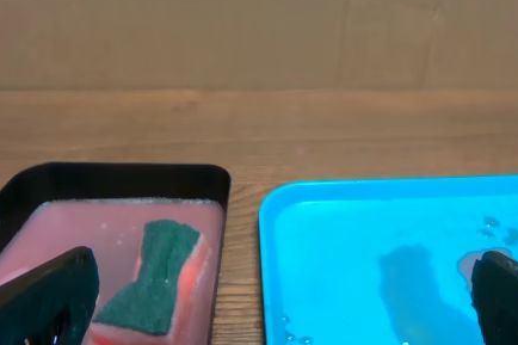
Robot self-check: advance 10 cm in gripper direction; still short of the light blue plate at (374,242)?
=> Yes.
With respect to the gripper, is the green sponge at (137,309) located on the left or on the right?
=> Left.
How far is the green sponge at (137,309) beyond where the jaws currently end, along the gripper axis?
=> About 93 mm.
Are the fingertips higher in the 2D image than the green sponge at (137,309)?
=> Yes.
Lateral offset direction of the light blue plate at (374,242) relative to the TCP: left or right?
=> Right.
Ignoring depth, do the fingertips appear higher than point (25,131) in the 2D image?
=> No.
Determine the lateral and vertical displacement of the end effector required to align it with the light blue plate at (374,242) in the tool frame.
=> Right: 75 mm, down: 159 mm.
